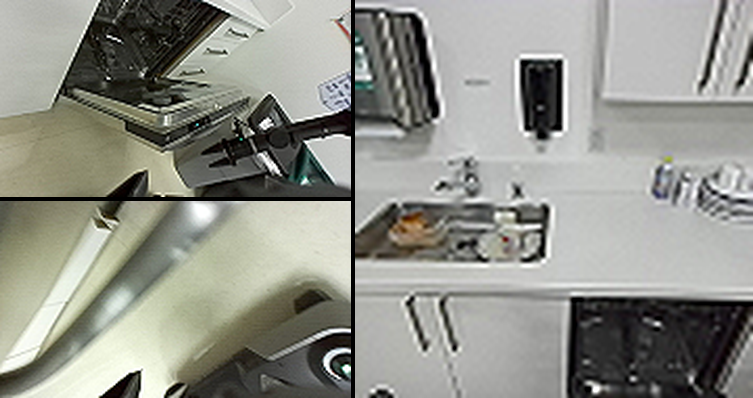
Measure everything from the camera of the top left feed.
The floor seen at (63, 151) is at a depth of 94.2 centimetres.
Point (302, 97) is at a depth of 125.3 centimetres.
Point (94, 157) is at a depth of 101.6 centimetres.
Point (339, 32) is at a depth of 109.3 centimetres.
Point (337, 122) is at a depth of 56.7 centimetres.
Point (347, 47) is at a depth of 108.4 centimetres.
